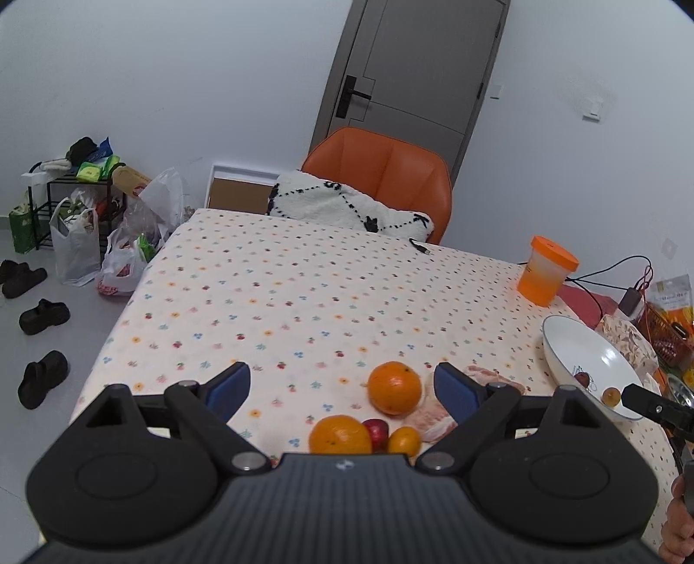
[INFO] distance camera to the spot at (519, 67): 120 cm
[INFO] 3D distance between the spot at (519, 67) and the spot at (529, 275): 146 cm
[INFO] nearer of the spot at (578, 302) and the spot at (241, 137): the spot at (578, 302)
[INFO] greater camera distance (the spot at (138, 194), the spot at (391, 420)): the spot at (138, 194)
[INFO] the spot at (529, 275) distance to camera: 52 cm
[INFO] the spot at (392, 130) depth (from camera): 158 cm
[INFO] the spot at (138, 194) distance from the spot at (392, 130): 137 cm
